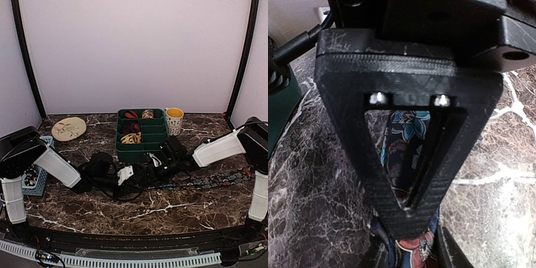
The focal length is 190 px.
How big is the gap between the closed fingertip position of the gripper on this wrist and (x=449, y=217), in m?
0.03

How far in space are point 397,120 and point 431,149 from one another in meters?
0.06

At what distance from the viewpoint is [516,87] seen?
16.8 centimetres

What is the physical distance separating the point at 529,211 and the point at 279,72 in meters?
0.16

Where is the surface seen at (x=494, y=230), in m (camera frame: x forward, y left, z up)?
(0.099, -0.057, -0.061)

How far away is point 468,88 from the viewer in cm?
6.0

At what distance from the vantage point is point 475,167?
127mm

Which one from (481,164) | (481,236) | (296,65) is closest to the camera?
(481,236)

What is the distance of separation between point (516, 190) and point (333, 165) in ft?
0.45

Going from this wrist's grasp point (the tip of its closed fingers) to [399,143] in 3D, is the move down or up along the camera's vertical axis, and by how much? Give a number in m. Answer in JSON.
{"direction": "up", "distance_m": 0.048}

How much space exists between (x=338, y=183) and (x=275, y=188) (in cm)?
6.1

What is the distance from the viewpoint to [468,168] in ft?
0.42

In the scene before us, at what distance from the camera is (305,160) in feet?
0.48

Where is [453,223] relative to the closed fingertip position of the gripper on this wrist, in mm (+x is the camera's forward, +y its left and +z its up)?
(14, -25, -1)

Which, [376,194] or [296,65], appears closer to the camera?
[376,194]

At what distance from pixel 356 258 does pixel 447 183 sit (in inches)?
3.09

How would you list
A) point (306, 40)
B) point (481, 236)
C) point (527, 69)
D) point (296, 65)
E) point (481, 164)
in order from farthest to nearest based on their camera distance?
point (296, 65) → point (527, 69) → point (481, 164) → point (481, 236) → point (306, 40)

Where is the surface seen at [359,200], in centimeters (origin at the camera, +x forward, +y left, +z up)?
(12.2, 2.9, -4.4)

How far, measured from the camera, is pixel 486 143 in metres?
0.14

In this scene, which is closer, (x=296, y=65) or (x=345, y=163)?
(x=345, y=163)

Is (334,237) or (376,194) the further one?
(334,237)

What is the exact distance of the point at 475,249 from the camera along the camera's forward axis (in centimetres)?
9.5

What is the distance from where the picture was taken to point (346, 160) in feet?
0.47

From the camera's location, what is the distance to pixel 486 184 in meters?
0.12

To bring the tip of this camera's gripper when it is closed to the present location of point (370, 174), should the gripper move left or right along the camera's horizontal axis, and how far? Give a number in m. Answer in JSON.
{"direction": "left", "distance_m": 0.018}

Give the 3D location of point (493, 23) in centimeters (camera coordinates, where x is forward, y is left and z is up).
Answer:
(4.0, -2.3, 2.9)

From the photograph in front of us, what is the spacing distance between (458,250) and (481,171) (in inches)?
2.76
